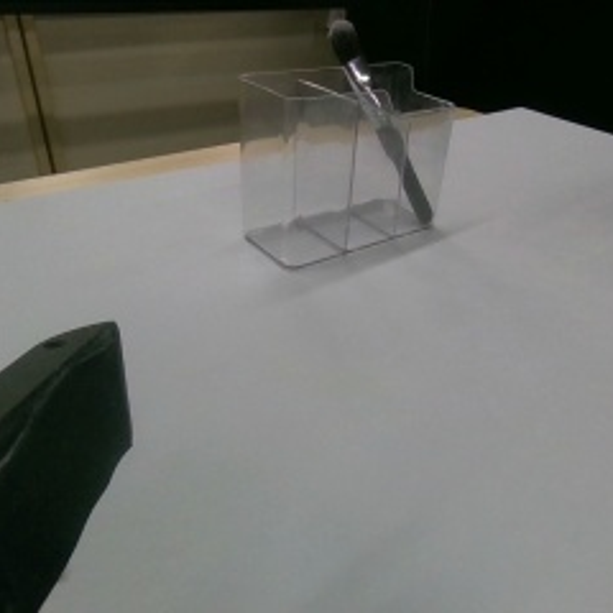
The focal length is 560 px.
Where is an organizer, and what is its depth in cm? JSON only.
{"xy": [343, 157], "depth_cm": 31.3}
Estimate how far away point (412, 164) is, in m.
0.35
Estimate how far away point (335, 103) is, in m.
0.29
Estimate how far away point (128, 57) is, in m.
1.42
